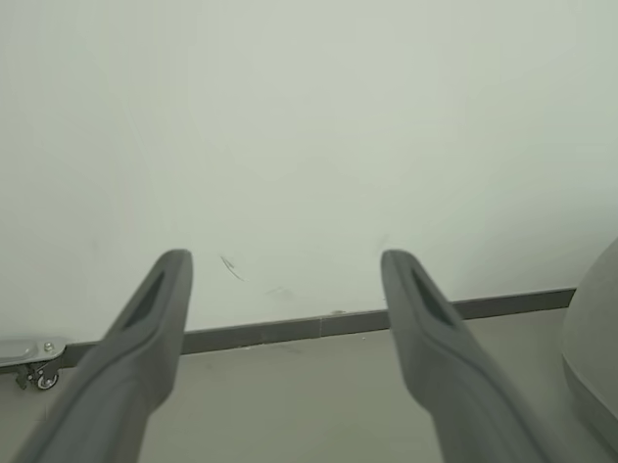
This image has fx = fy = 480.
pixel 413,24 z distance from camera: 26.4 in.
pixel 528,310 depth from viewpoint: 38.6 in.
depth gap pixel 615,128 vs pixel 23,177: 6.2 in.
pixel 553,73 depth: 29.5 in.
